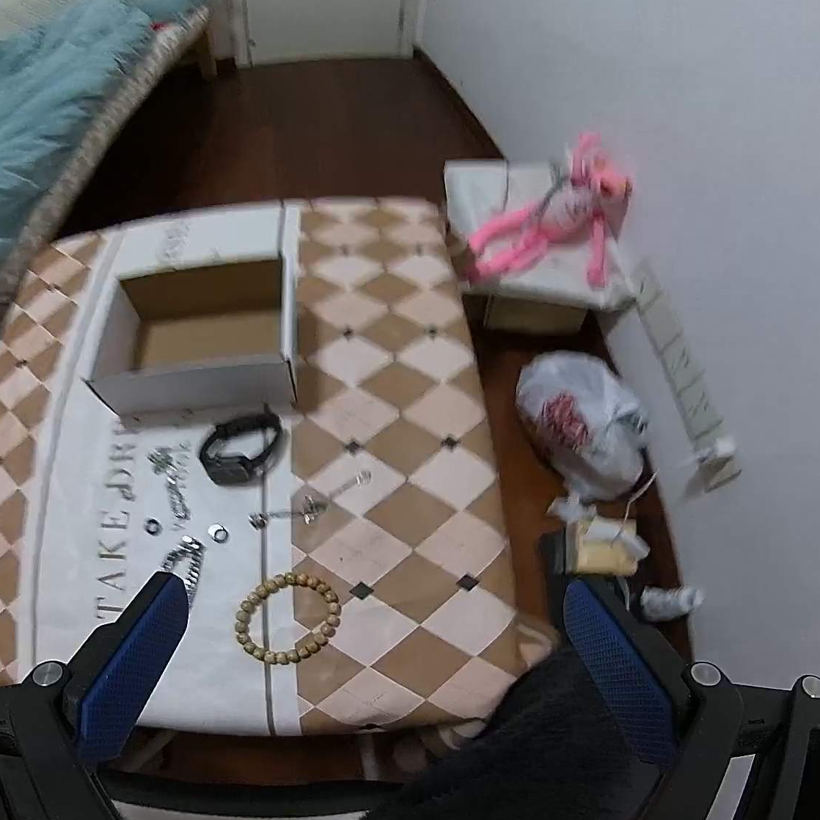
If this photo were rotated 360 degrees, which side would the power strip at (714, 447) be on, left or right?
right
If the pink plush toy tows the power strip behind it, which way is the pair heading in the image, left or right?
left
Putting the black smartwatch and the pink plush toy in a lunchbox without changing their sideways order in the image, on which side does the black smartwatch end up: left or right?
left
If a flash went off at the camera, which object would its light reach last, the black smartwatch or the pink plush toy?
the pink plush toy
If this photo were turned upside down, which would then appear higher in it: the pink plush toy or the black smartwatch?
the black smartwatch
